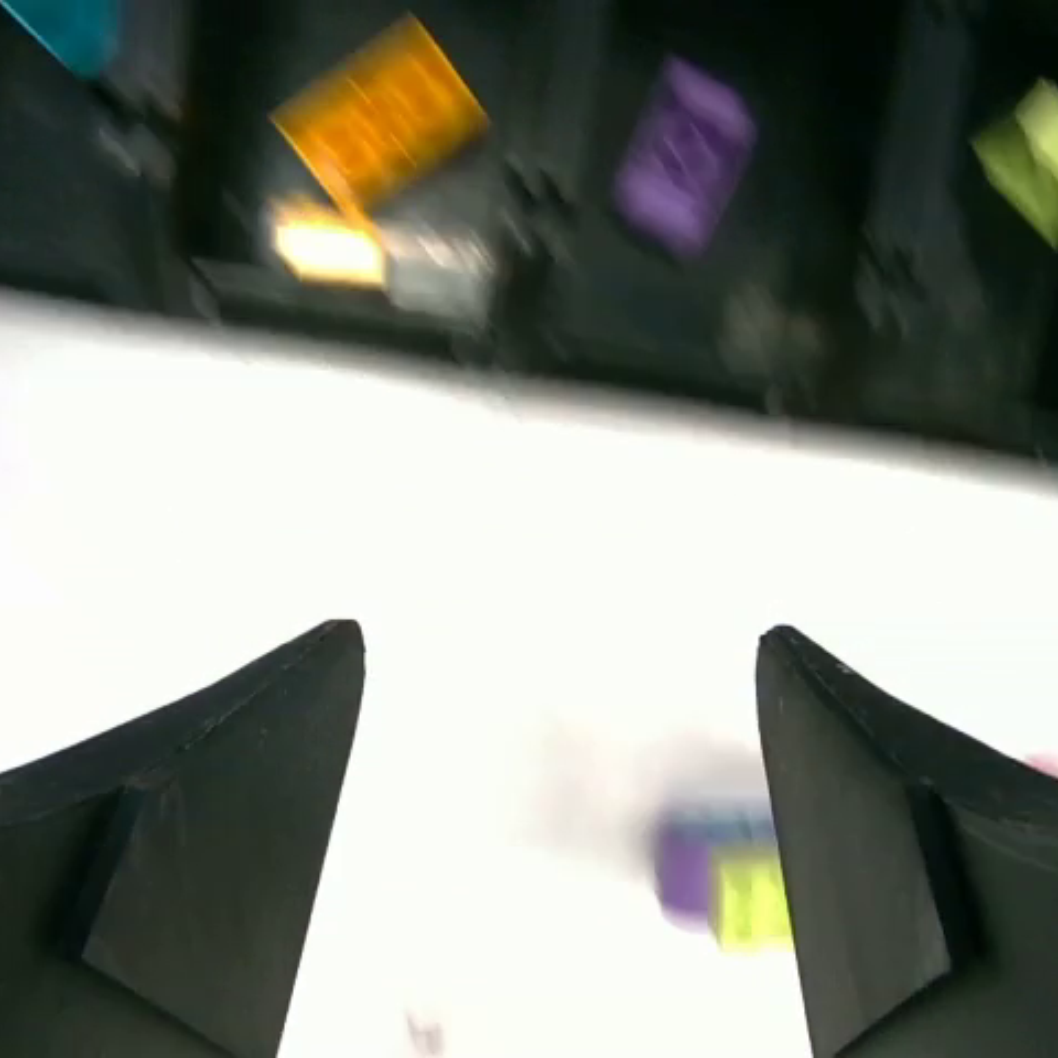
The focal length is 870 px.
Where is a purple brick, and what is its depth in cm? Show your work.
Position in the image: (682, 150)
Opposite edges: (648, 244), (720, 81)
Apparent span = √((720 − 648)² + (244 − 81)²) = 178 px
Actual span ≈ 6.8 cm
Depth = focal length × actual span ÷ apparent span = 870 × 6.8 ÷ 178 = 33.2 cm
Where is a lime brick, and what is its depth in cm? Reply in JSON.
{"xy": [1050, 162], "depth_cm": 34.0}
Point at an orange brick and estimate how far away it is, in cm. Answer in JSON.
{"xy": [380, 115], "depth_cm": 31.9}
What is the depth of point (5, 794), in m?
0.08
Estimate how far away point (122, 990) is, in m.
0.07
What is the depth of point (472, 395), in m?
0.35
